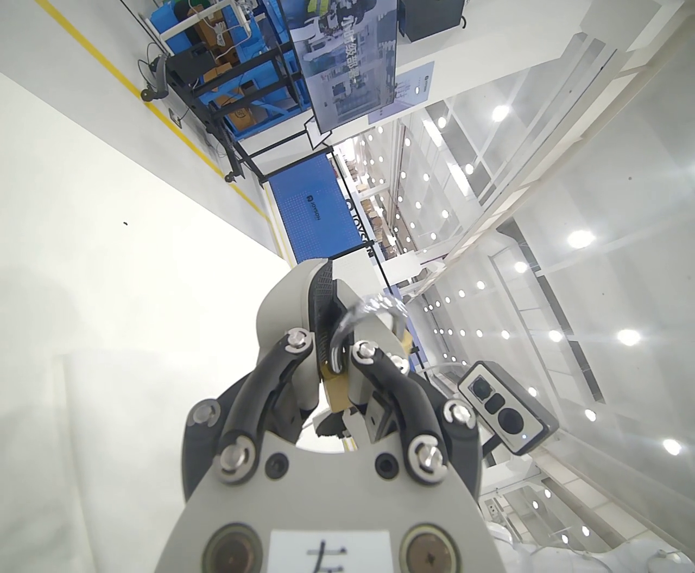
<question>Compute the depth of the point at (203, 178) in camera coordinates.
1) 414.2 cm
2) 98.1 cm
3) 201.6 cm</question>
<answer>3</answer>
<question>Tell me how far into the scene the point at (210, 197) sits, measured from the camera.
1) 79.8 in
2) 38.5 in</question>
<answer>1</answer>
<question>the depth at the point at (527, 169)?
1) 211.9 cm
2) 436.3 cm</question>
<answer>2</answer>
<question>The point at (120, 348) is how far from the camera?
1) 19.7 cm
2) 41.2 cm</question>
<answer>1</answer>
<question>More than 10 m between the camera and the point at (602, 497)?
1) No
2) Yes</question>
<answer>1</answer>
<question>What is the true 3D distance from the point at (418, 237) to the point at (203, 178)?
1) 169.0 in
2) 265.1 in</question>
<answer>2</answer>
